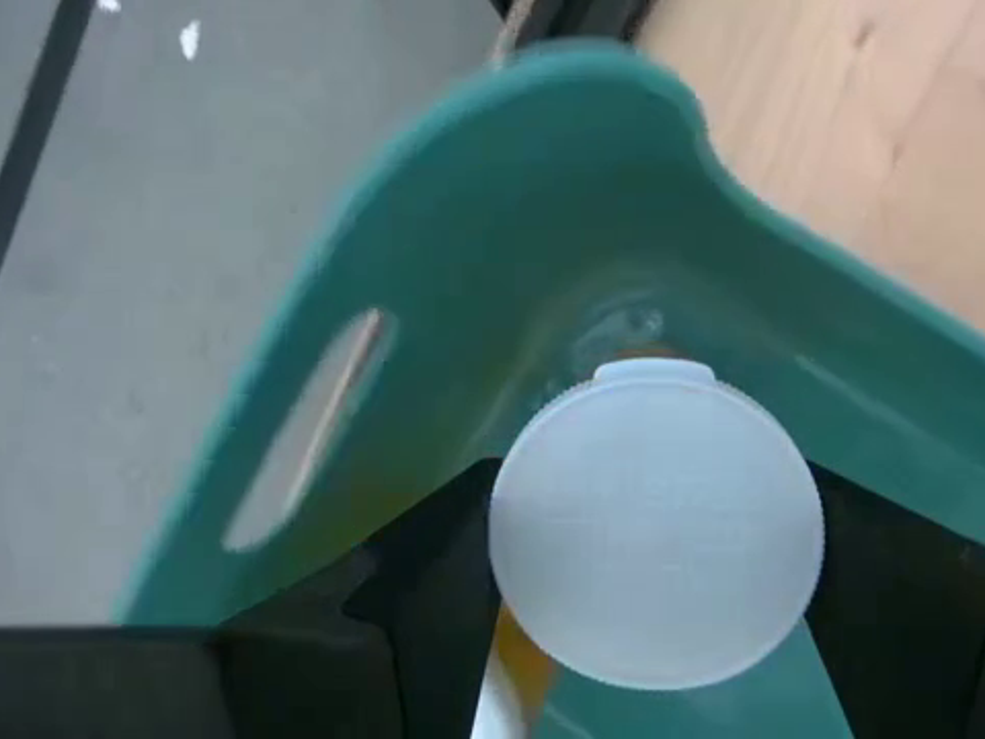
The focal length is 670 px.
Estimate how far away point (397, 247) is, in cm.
8.7
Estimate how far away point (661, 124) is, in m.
0.09
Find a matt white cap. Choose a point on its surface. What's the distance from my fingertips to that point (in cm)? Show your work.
Where the fingertips would meet: at (647, 491), depth: about 11.0 cm
Matt white cap: at (655, 522), depth: about 8.5 cm
Ahead = object depth - fingertip depth = 8.5 - 11.0 = -2.5 cm
Right of the fingertips: about -0.1 cm
Down from the fingertips: about 0.0 cm
Total distance = sqrt(ahead^2 + right^2 + down^2) = sqrt((-2.5)^2 + (-0.1)^2 + 0.0^2) = 2.5 cm
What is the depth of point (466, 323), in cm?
12.1
